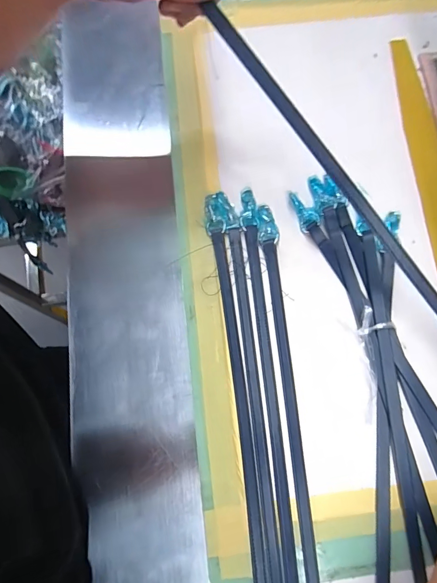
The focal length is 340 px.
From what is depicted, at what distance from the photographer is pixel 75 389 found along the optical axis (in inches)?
13.96

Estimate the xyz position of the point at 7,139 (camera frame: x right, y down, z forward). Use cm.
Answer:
(-35.7, -24.8, 72.4)

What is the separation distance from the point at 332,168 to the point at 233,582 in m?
0.378

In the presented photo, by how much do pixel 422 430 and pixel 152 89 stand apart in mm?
494

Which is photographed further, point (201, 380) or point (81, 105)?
point (81, 105)

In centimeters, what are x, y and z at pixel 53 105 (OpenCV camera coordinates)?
(-25.8, -28.8, 67.5)

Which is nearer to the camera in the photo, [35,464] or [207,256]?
[35,464]

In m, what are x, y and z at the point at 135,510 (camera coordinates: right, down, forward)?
(-0.077, 0.206, 0.303)

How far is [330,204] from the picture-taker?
1.251ft

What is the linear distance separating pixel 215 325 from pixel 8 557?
0.238 m

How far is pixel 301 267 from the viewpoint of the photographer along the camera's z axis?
376mm

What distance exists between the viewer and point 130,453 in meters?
0.325

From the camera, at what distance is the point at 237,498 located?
29.1 centimetres

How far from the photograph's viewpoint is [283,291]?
363mm

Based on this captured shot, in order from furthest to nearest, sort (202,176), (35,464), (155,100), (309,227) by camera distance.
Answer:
(155,100)
(202,176)
(309,227)
(35,464)

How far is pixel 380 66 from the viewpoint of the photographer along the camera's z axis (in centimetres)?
46.0

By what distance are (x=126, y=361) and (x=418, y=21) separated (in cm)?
55.0

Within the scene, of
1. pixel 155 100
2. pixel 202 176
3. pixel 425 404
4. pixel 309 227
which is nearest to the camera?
pixel 425 404

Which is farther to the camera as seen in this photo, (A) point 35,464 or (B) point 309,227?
(B) point 309,227

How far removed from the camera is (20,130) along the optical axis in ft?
2.372

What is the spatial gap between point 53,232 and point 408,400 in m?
0.695

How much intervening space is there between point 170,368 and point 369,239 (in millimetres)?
254

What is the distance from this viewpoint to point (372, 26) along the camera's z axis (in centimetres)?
47.5
